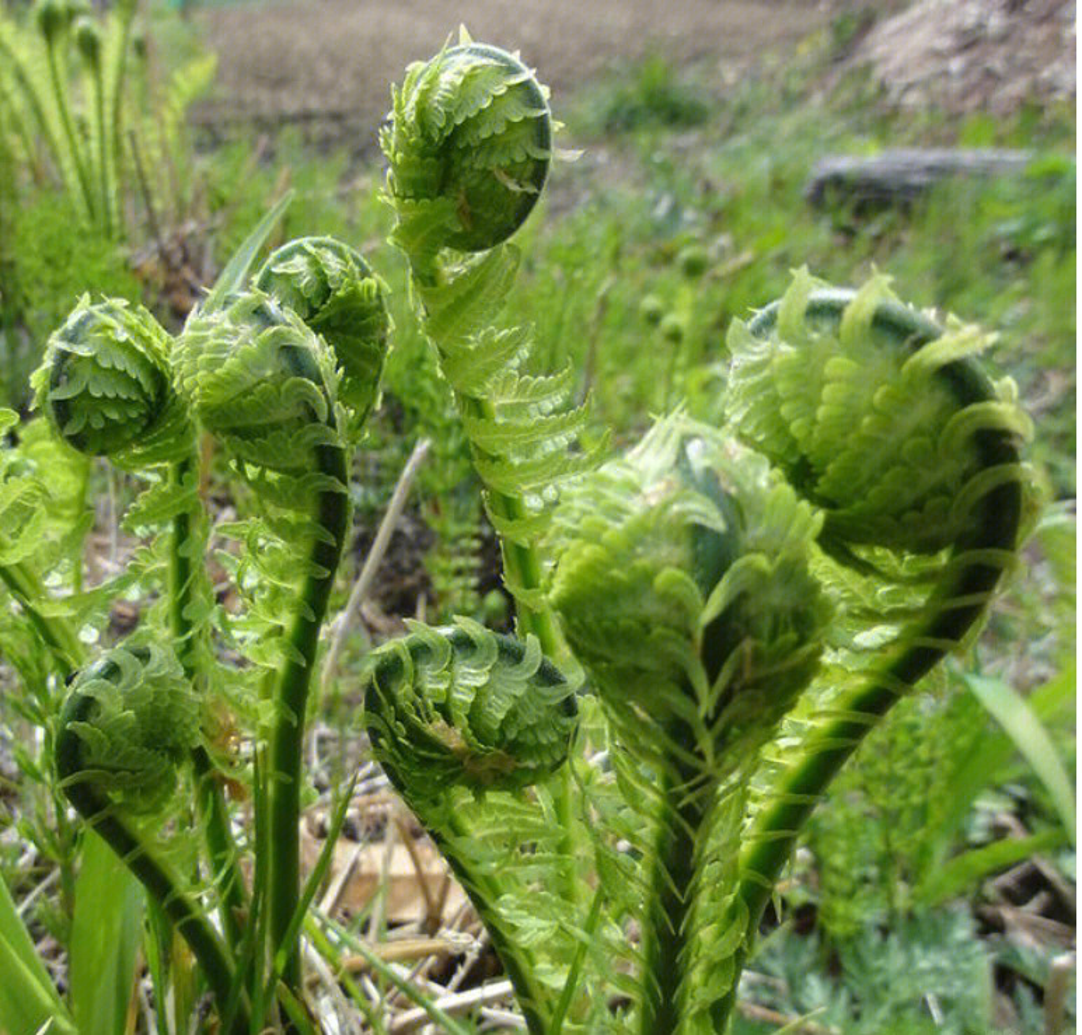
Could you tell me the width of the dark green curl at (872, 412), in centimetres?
4.1 cm.
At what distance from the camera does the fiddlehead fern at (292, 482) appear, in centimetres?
34.7 cm.
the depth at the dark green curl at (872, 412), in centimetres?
29.7 cm.
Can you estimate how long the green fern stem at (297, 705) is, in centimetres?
9.5 cm.
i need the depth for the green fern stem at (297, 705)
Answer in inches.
14.7 in.
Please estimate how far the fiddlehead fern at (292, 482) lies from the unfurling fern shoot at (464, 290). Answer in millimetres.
47 mm.
